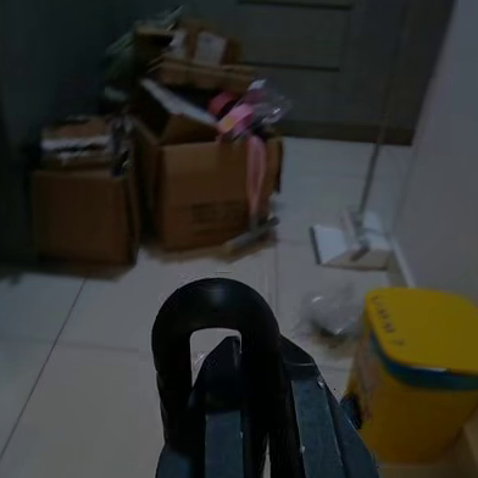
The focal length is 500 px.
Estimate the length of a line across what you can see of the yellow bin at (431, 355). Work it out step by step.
Physical size ≈ 32.7 cm
Opposite edges: (410, 462), (445, 292)
Size in pixels = sqrt((445 - 410)^2 + (462 - 292)^2) = 174 px
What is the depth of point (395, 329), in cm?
85.4
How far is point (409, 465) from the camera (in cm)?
93.4
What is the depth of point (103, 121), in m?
1.256
